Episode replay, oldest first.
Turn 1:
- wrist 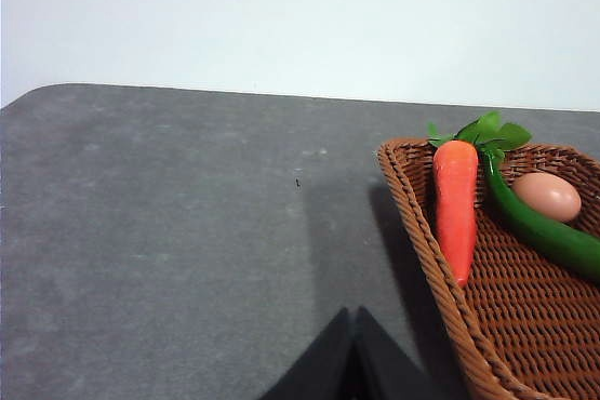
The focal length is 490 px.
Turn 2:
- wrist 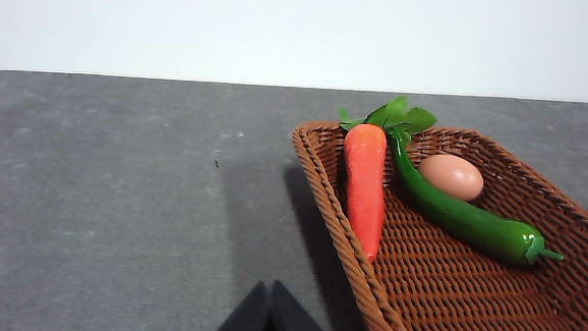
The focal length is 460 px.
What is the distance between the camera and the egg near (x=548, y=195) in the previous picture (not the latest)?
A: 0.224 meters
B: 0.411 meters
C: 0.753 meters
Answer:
B
